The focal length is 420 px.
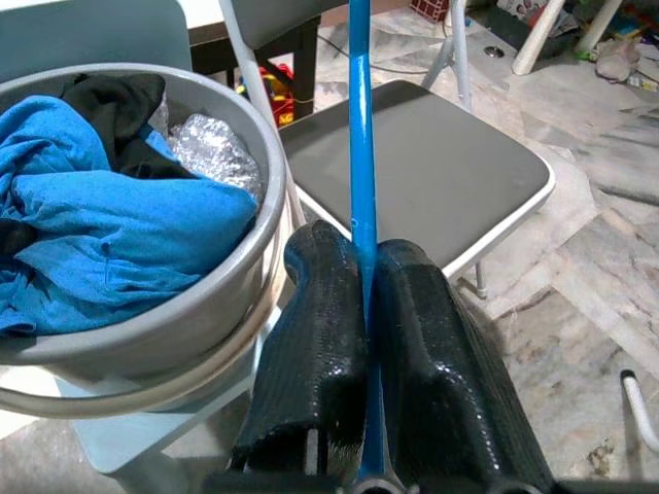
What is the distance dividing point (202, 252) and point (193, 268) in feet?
0.045

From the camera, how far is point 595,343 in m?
1.006

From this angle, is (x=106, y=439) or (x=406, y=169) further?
(x=406, y=169)

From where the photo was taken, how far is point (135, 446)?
522 millimetres

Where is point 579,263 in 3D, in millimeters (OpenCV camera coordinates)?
(673, 58, 1145)

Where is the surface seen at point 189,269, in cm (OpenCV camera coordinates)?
(-11.3, 2.0, 31.3)

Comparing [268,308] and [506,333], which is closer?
[268,308]

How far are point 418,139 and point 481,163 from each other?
0.384 ft

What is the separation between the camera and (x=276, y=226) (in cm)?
36.2

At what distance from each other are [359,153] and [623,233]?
1.412 m

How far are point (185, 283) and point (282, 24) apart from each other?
0.408 metres

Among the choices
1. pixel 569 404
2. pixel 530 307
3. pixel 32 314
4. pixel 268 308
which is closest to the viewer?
pixel 32 314

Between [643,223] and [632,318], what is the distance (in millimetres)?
370

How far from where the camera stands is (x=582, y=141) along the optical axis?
1.469 m

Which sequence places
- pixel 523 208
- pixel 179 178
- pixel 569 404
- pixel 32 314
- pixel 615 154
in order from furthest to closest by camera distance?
pixel 615 154 → pixel 569 404 → pixel 523 208 → pixel 179 178 → pixel 32 314

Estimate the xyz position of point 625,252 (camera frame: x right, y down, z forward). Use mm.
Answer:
(831, 28, 1188)

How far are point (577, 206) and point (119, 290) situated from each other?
52.87 inches

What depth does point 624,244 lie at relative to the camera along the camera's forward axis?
47.46 inches

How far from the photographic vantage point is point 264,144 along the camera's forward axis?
41.7cm

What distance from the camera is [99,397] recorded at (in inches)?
14.20

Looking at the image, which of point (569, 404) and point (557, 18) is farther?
point (557, 18)

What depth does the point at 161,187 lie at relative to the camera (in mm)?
310

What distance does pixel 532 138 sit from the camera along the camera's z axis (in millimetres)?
1446
